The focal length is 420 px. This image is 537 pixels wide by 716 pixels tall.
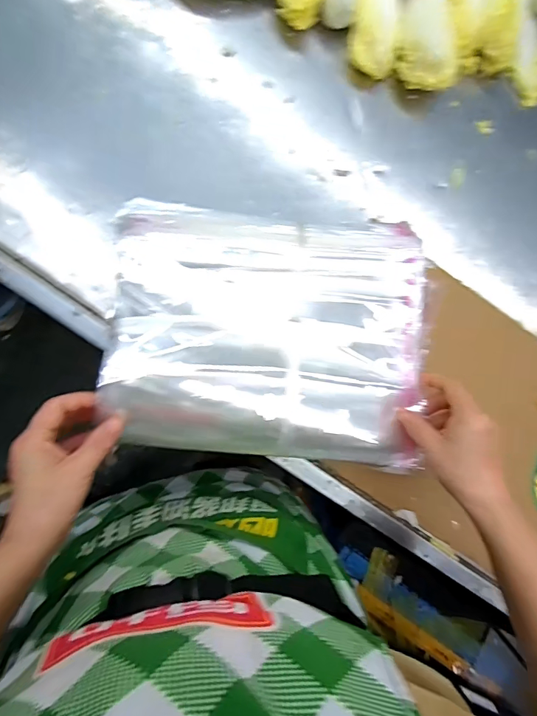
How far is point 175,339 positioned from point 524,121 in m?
0.500

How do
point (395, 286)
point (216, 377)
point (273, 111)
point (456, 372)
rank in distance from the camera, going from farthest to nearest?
1. point (456, 372)
2. point (273, 111)
3. point (395, 286)
4. point (216, 377)

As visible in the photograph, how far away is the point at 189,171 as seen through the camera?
47.5 centimetres

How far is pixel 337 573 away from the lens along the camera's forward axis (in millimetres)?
415

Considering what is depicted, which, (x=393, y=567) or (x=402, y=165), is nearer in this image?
(x=402, y=165)

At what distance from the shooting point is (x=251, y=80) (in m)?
0.476

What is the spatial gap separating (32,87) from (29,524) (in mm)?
429

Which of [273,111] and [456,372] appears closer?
[273,111]

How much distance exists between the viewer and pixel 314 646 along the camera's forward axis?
217 mm

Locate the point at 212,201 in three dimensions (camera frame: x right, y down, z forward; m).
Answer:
(-0.064, -0.176, 0.474)

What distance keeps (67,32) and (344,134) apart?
0.313m

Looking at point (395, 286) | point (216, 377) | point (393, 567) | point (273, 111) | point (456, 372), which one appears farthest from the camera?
point (393, 567)

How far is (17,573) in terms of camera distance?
0.299 meters

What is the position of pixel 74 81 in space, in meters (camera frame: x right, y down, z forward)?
(-0.205, -0.292, 0.443)

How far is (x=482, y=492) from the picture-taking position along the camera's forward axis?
0.347 m

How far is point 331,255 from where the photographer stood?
16.45 inches

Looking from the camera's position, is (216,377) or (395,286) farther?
(395,286)

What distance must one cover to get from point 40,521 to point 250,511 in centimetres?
23.2

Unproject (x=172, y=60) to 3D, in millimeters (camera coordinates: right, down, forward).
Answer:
(-105, -327, 461)

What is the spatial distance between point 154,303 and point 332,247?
0.182m

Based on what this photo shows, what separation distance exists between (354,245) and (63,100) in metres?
0.343

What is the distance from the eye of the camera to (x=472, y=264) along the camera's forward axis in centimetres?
52.6

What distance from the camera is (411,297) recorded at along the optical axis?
0.435m
